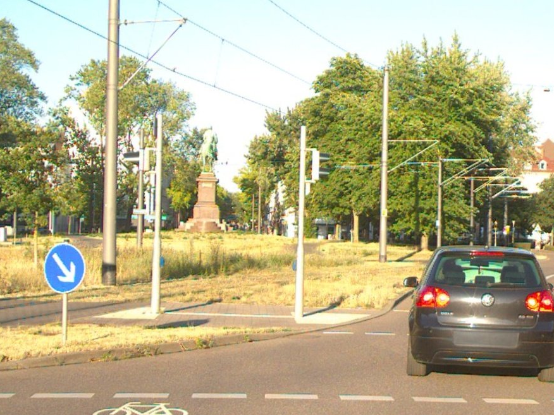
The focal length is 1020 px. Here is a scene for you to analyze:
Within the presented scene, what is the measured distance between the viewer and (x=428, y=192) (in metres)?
78.8

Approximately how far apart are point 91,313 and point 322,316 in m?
4.26

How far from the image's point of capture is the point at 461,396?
9852 mm

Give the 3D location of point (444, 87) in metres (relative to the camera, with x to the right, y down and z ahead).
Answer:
(12.72, -8.69, 76.68)

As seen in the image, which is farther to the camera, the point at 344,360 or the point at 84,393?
the point at 344,360

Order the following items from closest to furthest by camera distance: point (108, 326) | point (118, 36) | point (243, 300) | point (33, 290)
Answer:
point (108, 326) → point (243, 300) → point (33, 290) → point (118, 36)

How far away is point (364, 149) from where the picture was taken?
259 feet

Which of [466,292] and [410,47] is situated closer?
[466,292]

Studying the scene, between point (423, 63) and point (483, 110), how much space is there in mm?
5845

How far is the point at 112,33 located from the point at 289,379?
65.0 ft

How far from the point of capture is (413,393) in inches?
393

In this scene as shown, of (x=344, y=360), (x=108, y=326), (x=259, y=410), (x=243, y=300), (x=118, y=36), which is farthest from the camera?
(x=118, y=36)

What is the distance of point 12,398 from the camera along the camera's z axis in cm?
939

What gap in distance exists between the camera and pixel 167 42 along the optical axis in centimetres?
2866

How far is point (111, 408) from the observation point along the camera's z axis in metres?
8.88

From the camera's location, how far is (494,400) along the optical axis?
954cm

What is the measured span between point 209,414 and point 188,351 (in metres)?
5.06

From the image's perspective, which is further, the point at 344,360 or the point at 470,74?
the point at 470,74

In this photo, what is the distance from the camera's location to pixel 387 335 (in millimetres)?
16373

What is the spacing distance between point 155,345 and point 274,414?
198 inches

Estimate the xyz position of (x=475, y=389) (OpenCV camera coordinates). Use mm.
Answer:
(1997, 1753, 10157)

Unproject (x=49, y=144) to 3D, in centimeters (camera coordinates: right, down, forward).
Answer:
(-688, -181, 3201)

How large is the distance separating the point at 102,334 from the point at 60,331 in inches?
52.8
